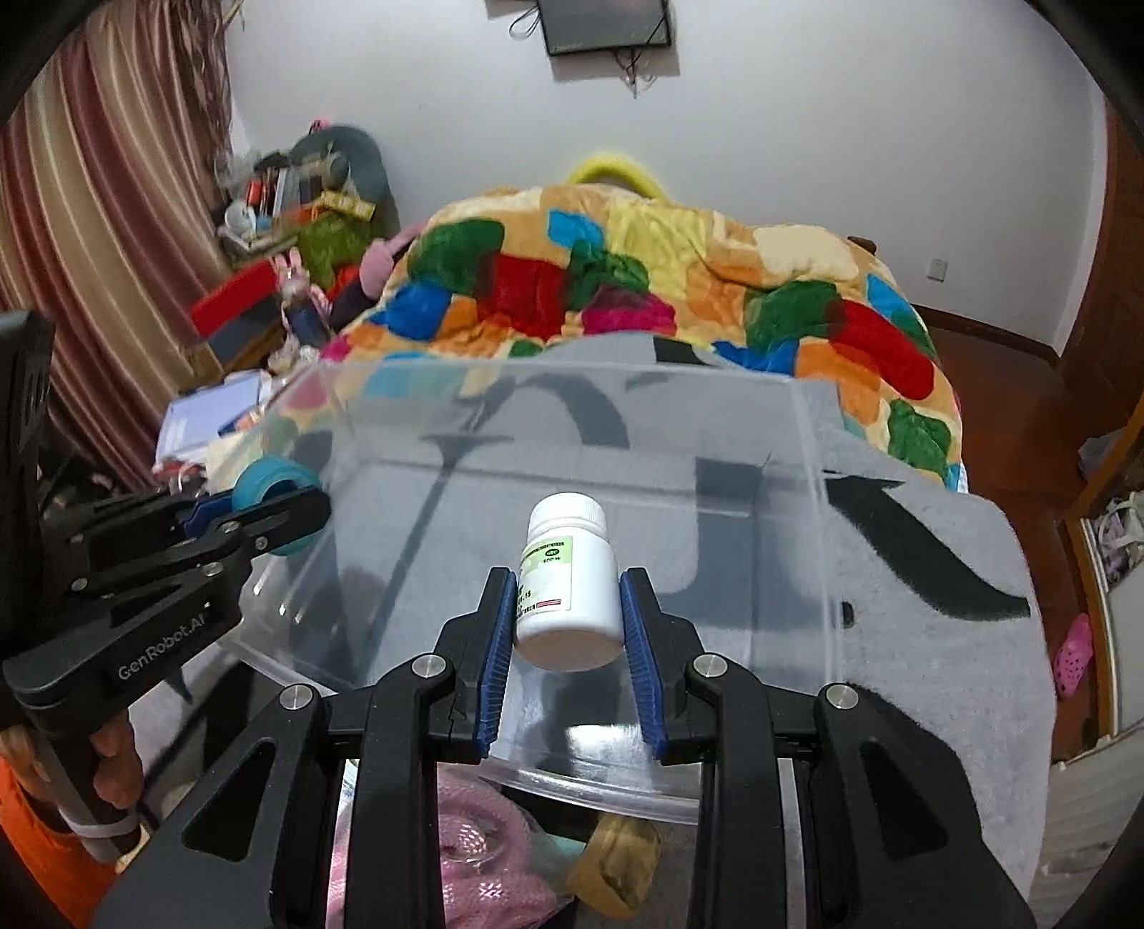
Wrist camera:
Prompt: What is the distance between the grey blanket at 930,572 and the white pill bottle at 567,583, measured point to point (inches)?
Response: 7.6 in

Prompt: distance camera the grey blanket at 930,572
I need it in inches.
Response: 6.3 in

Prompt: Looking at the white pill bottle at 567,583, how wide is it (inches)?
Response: 1.1 in

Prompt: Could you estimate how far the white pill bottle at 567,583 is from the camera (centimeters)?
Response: 11.0 cm

